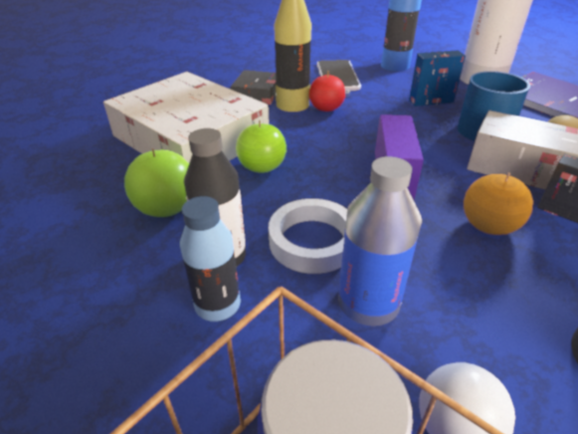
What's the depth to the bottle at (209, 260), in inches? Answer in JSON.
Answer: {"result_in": 14.4}
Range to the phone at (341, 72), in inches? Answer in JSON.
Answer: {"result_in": 34.7}
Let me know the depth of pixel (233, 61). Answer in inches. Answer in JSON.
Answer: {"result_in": 37.7}
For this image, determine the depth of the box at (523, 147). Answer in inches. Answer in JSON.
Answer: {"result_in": 22.1}
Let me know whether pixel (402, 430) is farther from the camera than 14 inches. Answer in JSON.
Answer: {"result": false}
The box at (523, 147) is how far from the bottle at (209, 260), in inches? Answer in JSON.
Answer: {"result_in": 17.3}
